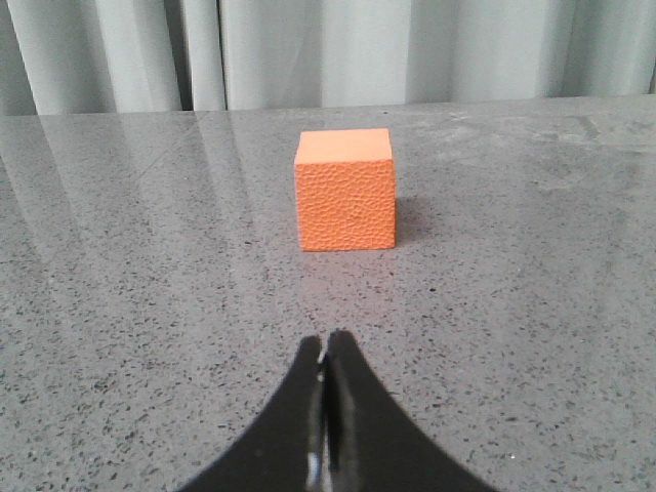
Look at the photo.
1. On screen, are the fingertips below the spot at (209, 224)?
yes
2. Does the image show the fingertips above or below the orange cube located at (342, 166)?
below
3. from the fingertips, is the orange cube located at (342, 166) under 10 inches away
yes
